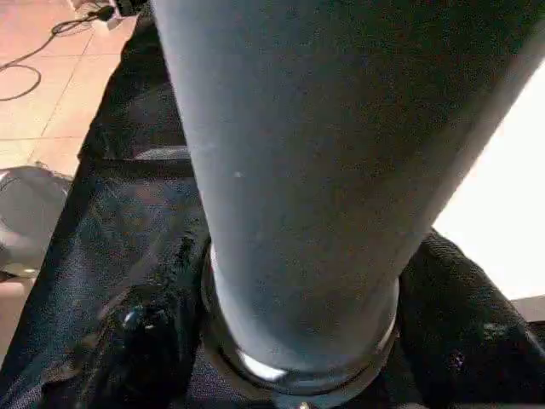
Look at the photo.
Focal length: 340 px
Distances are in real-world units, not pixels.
Pixel column 111, row 100 from pixel column 75, row 325, distance? A rough figure will do.
14 centimeters
How far from the camera would you say pixel column 111, row 100 is? A rough figure will do.
20 centimeters
Please report the distance between the lens and pixel column 152, row 111. A rough figure will do.
19 centimeters
farther from camera: pixel column 75, row 325 or pixel column 76, row 223?
pixel column 76, row 223
Let me know the depth of pixel column 163, row 176. A rough figure will do.
17 centimeters
